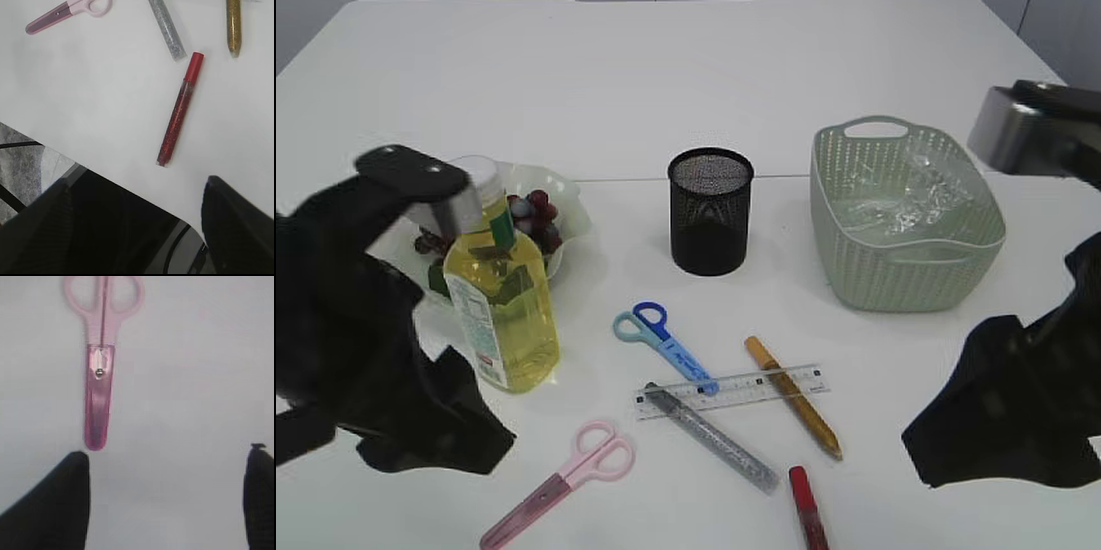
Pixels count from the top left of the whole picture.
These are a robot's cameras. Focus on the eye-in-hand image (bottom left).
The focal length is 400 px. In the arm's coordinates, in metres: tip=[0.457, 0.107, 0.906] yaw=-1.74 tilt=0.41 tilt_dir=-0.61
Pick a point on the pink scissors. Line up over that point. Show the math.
Pink scissors: pixel (101, 348)
Where the gripper would land: (124, 422)
Error right in the image ≈ -0.015 m
Error up in the image ≈ 0.049 m
Image right, in the arm's axes = (cos(yaw), sin(yaw)) = (cos(-1.74), sin(-1.74)) = (-0.168, -0.986)
Image up, in the arm's axes = (-sin(yaw), cos(yaw)) = (0.986, -0.168)
Move = error right × image right + error up × image up = -0.015 × (-0.168, -0.986) + 0.049 × (0.986, -0.168) = (0.051, 0.007) m
New position = tip + move = (0.457, 0.107) + (0.051, 0.007) = (0.508, 0.114) m
Distance to move = √(0.051² + 0.007²) = 0.051 m
Lined up already (within 0.02 m)? 0.051 ≥ 0.02, so no
